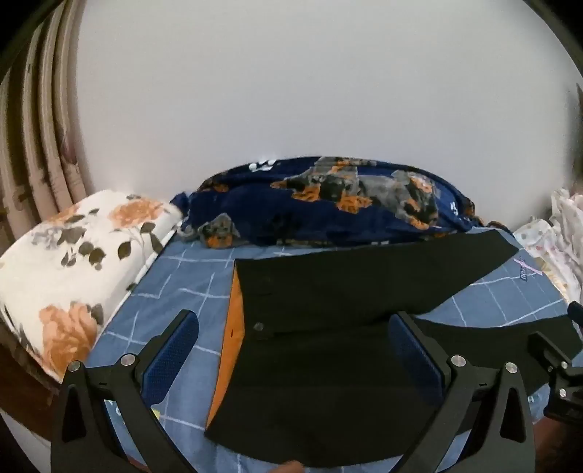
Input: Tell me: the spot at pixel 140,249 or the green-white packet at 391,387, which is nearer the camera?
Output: can't see any green-white packet
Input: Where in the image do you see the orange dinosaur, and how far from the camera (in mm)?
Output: not in the image
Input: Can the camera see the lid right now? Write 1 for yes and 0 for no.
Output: 0
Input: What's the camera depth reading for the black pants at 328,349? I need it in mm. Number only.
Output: 290
